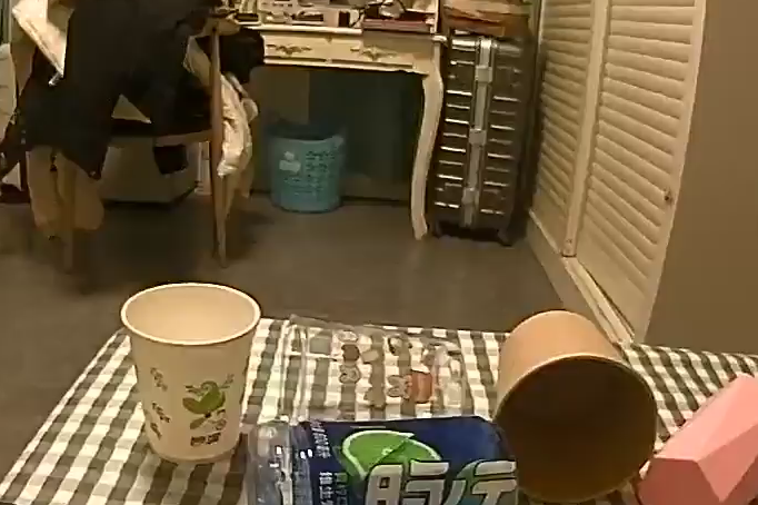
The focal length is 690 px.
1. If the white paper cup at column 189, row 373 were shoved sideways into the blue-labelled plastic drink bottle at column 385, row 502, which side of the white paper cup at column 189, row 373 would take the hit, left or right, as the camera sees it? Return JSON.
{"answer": "right"}
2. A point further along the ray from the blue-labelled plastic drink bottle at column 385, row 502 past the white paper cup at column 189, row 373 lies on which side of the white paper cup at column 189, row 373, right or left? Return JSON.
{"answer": "left"}
